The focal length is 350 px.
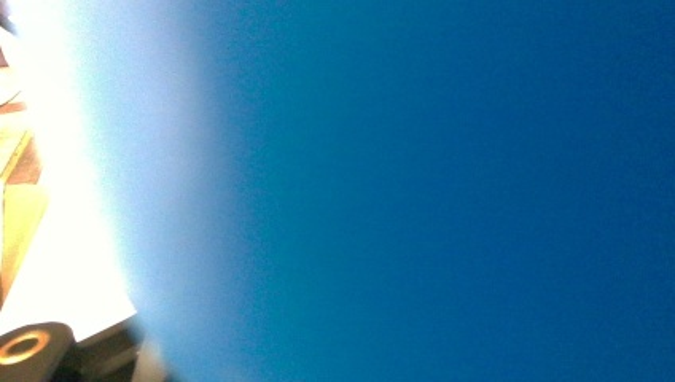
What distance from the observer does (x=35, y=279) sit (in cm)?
17.8

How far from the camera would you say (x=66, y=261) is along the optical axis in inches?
7.23

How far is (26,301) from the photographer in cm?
16.9

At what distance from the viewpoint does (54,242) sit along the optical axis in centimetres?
19.2

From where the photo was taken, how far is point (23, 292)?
0.172 metres
